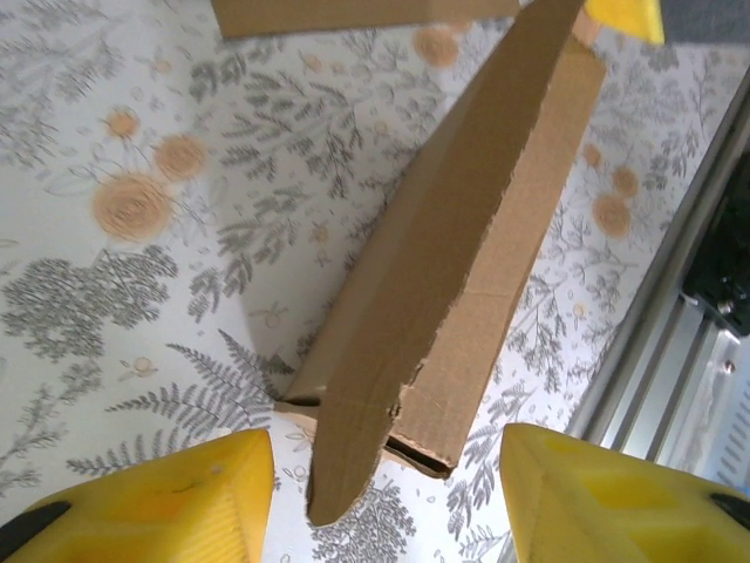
The Euclidean distance from the gripper fingertips to the cardboard at (391, 378) is 2.3 cm.
